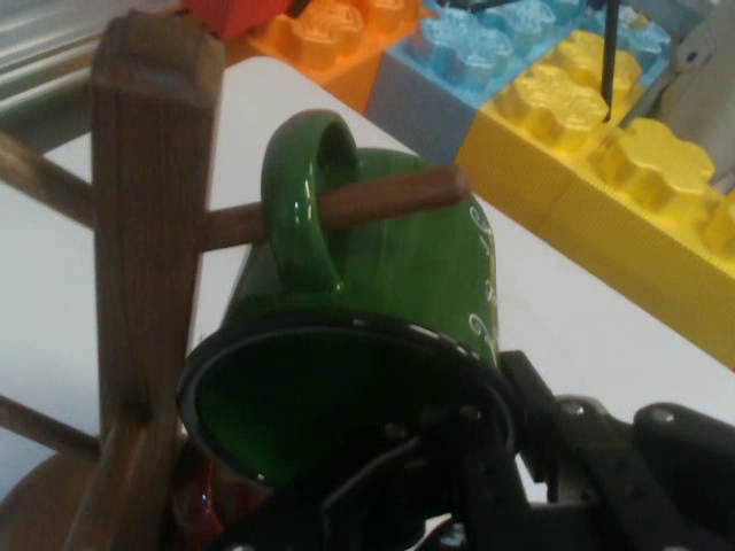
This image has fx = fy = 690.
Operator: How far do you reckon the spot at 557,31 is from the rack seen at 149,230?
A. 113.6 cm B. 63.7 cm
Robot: A
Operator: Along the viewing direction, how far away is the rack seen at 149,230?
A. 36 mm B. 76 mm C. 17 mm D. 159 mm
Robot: D
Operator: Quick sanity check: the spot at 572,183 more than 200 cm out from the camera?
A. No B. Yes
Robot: A
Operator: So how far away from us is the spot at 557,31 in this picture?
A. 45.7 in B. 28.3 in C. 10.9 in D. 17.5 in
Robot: A
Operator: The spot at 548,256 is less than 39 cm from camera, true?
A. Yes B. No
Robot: B
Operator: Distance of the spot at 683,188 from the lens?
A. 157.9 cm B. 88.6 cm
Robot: B
